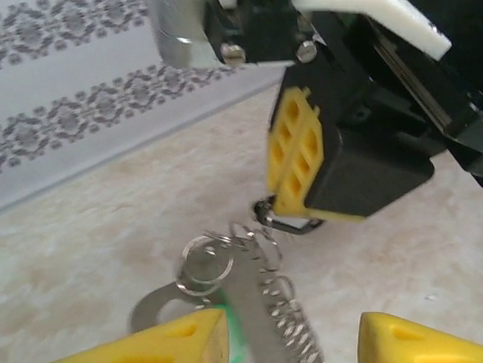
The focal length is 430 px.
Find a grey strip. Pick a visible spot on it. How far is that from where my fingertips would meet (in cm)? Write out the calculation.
Where the fingertips would meet: pixel (293, 331), depth ~ 9.4 cm
Grey strip: pixel (30, 134), depth ~ 60.6 cm
Ahead = object depth - fingertip depth = 60.6 - 9.4 = 51.2 cm
Right of the fingertips ~ -37.2 cm
Down from the fingertips ~ -9.3 cm
Total distance = sqrt(ahead**2 + right**2 + down**2) = sqrt(51.2**2 + (-37.2)**2 + (-9.3)**2) = 64.0 cm
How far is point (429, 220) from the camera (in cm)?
50.3
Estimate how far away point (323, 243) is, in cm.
48.6
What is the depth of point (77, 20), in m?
0.592
